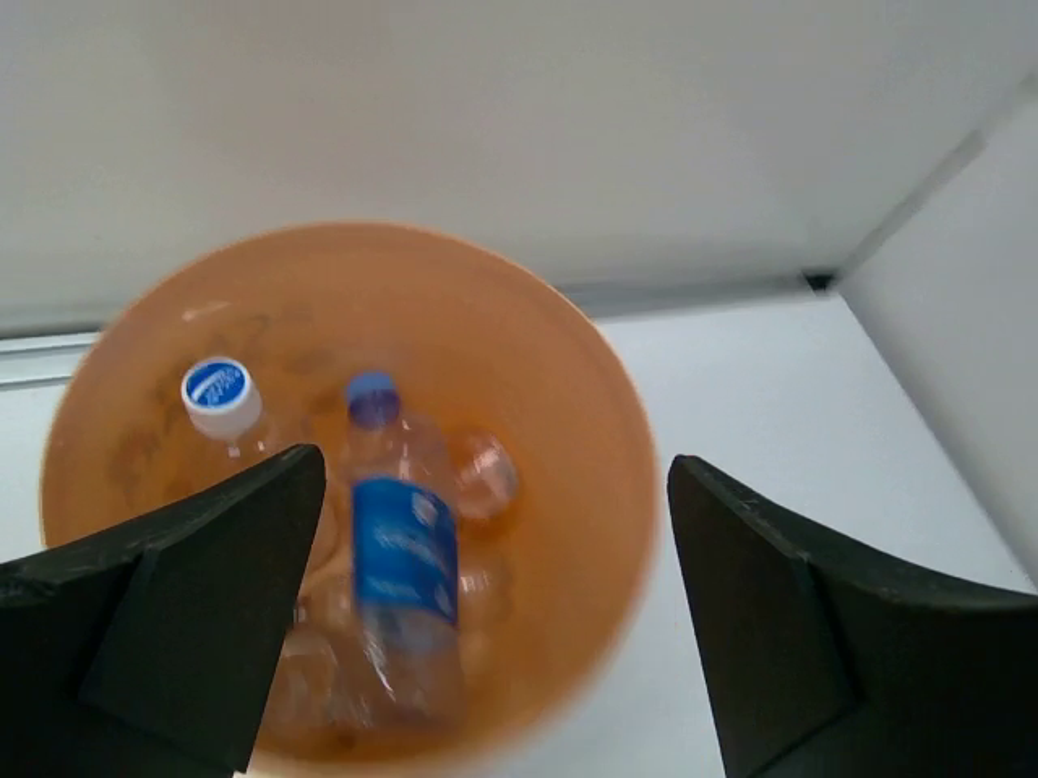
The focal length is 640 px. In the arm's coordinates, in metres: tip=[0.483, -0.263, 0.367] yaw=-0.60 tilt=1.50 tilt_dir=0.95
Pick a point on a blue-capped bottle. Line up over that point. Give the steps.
Blue-capped bottle: pixel (409, 615)
Going straight down, the gripper lands at: (415, 628)
Offset right in the picture ~ -0.003 m
Offset up in the picture ~ 0.005 m
Picture right, in the arm's axes = (cos(yaw), sin(yaw)) = (cos(-0.60), sin(-0.60)) = (0.825, -0.565)
Picture up, in the arm's axes = (-sin(yaw), cos(yaw)) = (0.565, 0.825)
Move = offset right * picture right + offset up * picture up = -0.003 * (0.825, -0.565) + 0.005 * (0.565, 0.825) = (0.000, 0.006) m
Goal = tip + move = (0.483, -0.263) + (0.000, 0.006) = (0.483, -0.257) m
Length of the move = sqrt(0.000**2 + 0.006**2) = 0.006 m
Lined up to begin with (within 0.02 m)? 0.006 < 0.02, so yes
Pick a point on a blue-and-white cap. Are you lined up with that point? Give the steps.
Blue-and-white cap: pixel (221, 397)
Going straight down, the gripper lands at: (415, 628)
Offset right in the picture ~ -0.096 m
Offset up in the picture ~ 0.085 m
Picture right, in the arm's axes = (cos(yaw), sin(yaw)) = (cos(-0.60), sin(-0.60)) = (0.825, -0.565)
Picture up, in the arm's axes = (-sin(yaw), cos(yaw)) = (0.565, 0.825)
Move = offset right * picture right + offset up * picture up = -0.096 * (0.825, -0.565) + 0.085 * (0.565, 0.825) = (-0.031, 0.124) m
Goal = tip + move = (0.483, -0.263) + (-0.031, 0.124) = (0.452, -0.139) m
Length of the move = sqrt((-0.031)**2 + 0.124**2) = 0.128 m
Lined up (within 0.02 m)? 0.128 >= 0.02, so no
